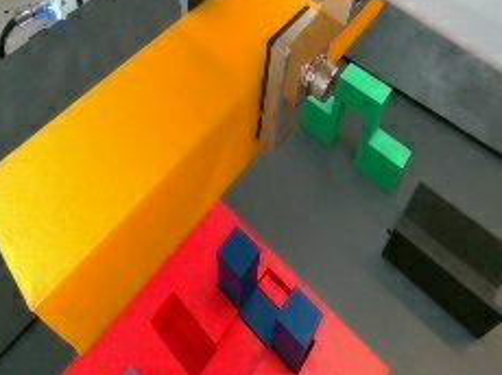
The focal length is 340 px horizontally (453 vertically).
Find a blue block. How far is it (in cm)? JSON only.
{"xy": [297, 325], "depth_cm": 28.8}
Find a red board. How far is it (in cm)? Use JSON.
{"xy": [186, 343], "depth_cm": 37.5}
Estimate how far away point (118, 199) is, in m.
0.103
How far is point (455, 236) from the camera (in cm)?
42.5
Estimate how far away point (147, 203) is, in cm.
10.6
